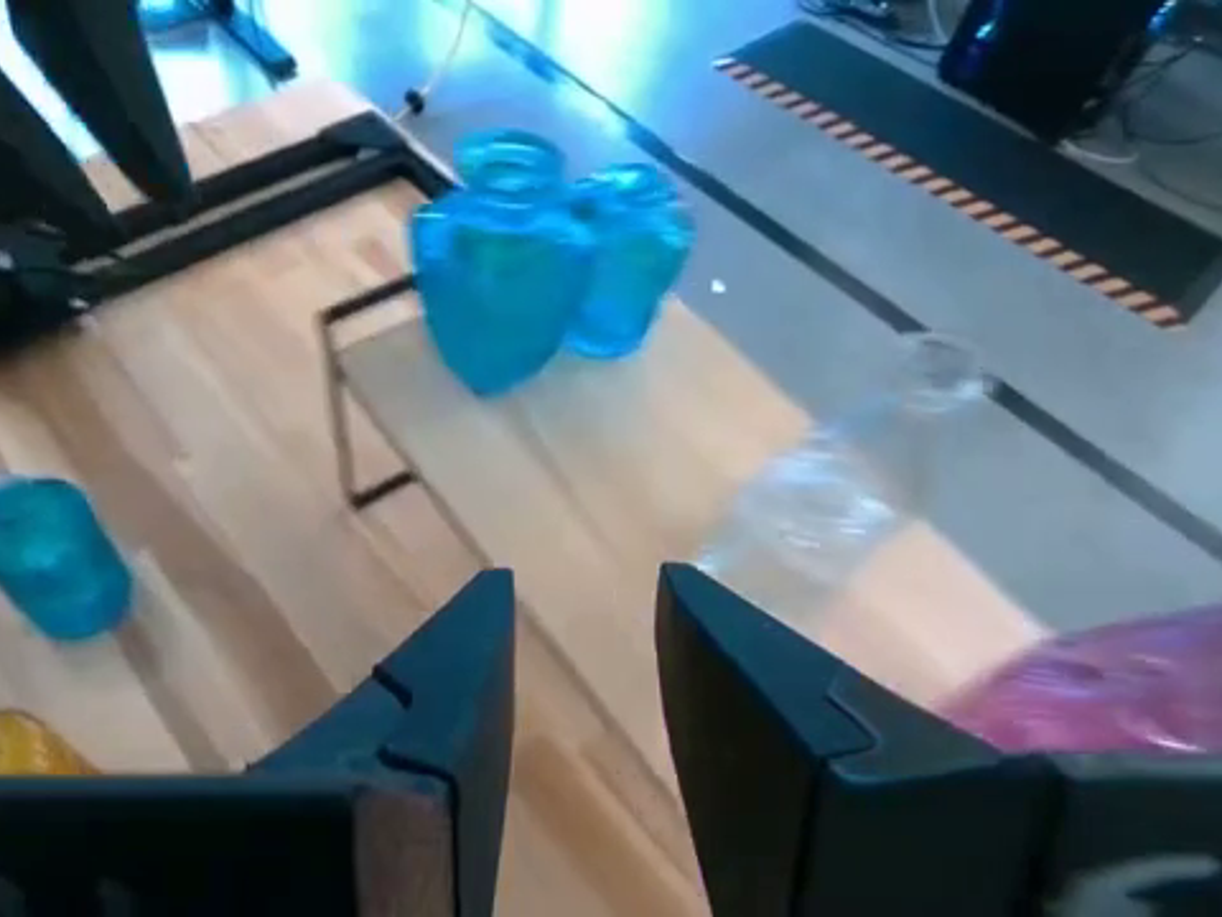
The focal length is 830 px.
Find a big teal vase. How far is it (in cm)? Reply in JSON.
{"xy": [497, 238], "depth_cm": 36.0}
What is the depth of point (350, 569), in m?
0.535
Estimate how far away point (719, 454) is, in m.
0.427
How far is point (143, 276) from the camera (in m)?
0.664
